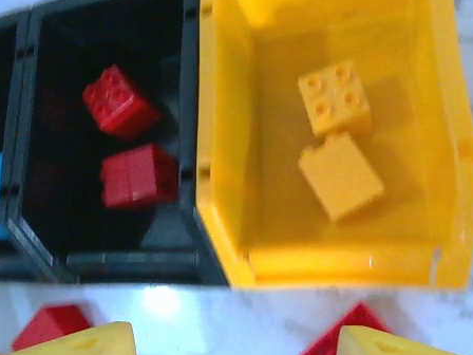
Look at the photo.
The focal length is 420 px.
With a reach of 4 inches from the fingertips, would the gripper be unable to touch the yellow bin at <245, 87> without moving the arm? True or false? True.
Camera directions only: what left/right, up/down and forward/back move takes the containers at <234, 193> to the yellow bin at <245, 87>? 0.3 inches to the right, 2.5 inches up, 1.3 inches forward.
